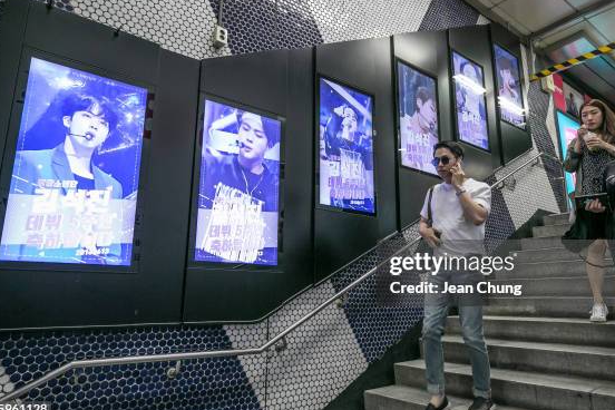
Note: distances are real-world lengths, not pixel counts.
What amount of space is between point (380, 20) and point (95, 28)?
265 centimetres

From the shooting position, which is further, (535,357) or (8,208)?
(535,357)

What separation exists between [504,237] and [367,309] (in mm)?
2285

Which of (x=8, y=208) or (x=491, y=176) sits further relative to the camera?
(x=491, y=176)

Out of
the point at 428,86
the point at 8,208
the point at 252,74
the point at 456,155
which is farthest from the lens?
the point at 428,86

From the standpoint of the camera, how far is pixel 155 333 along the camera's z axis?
7.51ft

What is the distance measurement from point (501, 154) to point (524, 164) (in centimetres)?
38

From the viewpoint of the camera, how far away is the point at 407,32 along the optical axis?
419 centimetres

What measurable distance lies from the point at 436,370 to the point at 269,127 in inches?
71.7

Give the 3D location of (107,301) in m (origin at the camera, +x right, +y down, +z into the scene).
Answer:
(-1.01, 0.48, 2.14)

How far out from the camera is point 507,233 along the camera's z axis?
4707 millimetres

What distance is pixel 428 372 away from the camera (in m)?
2.25

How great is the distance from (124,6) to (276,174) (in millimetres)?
1359

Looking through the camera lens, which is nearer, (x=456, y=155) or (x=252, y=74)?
(x=456, y=155)

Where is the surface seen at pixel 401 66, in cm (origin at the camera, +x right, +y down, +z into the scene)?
(90, -133, 396)

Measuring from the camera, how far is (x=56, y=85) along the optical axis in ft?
7.06

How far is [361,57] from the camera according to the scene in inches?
143

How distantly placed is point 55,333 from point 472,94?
15.1 feet

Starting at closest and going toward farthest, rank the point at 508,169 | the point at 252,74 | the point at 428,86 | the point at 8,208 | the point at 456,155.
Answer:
the point at 8,208 → the point at 456,155 → the point at 252,74 → the point at 428,86 → the point at 508,169

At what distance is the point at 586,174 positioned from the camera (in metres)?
2.68

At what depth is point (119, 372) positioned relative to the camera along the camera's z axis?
7.00ft

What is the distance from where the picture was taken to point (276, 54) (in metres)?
3.03

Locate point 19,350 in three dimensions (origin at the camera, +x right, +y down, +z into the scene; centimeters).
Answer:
(-130, 66, 193)
